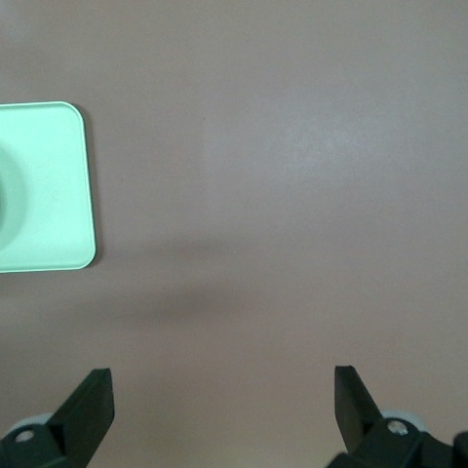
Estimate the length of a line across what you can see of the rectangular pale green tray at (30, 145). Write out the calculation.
Physical size ≈ 27.0 cm
Opposite edges: (7, 104), (15, 271)
Size in pixels = √((15 − 7)² + (271 − 104)²) = 167 px
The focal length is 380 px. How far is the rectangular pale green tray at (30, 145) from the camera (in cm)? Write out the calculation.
Depth = focal length × physical size / size in pixels = 380 × 27.0 / 167 = 61.4 cm
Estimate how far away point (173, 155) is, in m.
0.599
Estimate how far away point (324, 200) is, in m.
0.605
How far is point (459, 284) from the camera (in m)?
0.619
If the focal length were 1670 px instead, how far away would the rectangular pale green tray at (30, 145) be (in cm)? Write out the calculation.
Depth = focal length × physical size / size in pixels = 1670 × 27.0 / 167 = 270.0 cm
